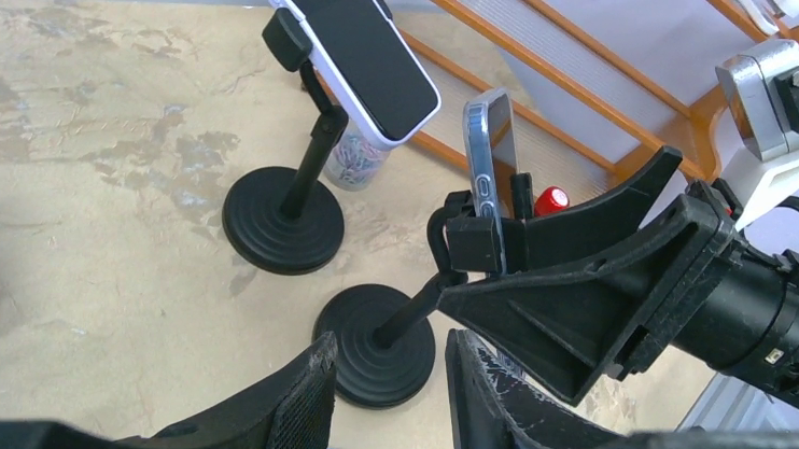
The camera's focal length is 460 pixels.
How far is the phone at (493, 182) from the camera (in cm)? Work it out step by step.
Actual size: about 8.2 cm
Edges: (485, 93), (502, 274)
Size in pixels = sqrt((502 - 485)^2 + (274 - 93)^2) = 182 px
Distance from the camera = focal length * actual size / size in pixels = 460 * 8.2 / 182 = 20.7 cm
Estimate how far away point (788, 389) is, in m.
0.199
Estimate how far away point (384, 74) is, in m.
0.277
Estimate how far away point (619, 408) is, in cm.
54.8
